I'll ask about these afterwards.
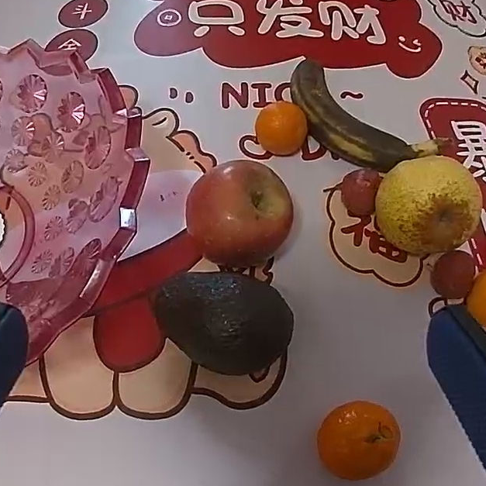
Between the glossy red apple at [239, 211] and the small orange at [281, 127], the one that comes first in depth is the glossy red apple.
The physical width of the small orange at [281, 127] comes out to 4 cm.
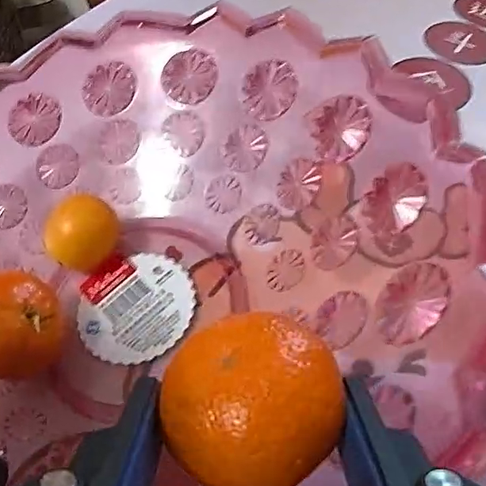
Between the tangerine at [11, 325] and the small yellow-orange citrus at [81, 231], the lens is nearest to the tangerine.
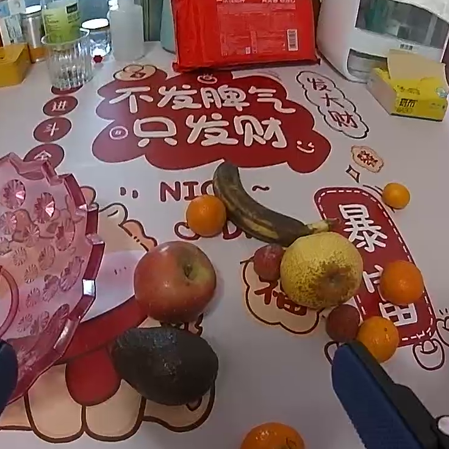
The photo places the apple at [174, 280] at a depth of 28 cm.
